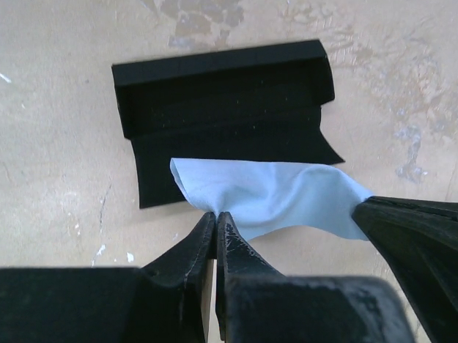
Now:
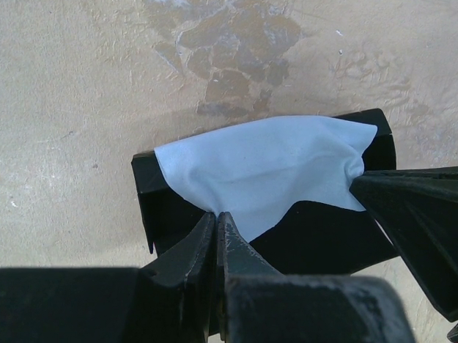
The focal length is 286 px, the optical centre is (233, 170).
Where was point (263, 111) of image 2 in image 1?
[223, 46]
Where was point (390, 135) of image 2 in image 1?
[325, 58]
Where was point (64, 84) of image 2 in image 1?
[65, 18]
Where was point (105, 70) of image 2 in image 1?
[96, 10]
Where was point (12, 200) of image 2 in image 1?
[22, 103]
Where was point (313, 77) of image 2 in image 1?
[265, 21]
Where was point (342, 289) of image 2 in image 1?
on the gripper
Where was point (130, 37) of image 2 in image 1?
out of view
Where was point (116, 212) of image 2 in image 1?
[102, 119]
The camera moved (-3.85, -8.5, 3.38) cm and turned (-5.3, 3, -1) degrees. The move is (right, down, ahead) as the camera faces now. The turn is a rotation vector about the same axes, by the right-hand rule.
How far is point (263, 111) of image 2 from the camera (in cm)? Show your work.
Same point in image 1: (223, 46)
Lens distortion: small
Without the rotation = (223, 46) rotated by (5.3, -3, 1) degrees = (210, 12)
Disparity in y = 12 - 111 = -99 px
Pixels from centre = 12 - 170 = -158 px
Depth = (focal length * move down - pixels from centre * move ahead) / disparity = (286 * (-8.5) - (-158) * 3.38) / (-99) = (-2431 - (-534.04)) / (-99) = -1896.96 / (-99) = 19.2 cm
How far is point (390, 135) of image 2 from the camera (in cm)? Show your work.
Same point in image 1: (325, 58)
Lens distortion: small
Without the rotation = (325, 58) rotated by (5.3, -3, 1) degrees = (314, 30)
Disparity in y = 30 - 135 = -105 px
Pixels from centre = 30 - 170 = -140 px
Depth = (focal length * move down - pixels from centre * move ahead) / disparity = (286 * (-8.5) - (-140) * 3.38) / (-105) = (-2431 - (-473.2)) / (-105) = -1957.8 / (-105) = 18.6 cm
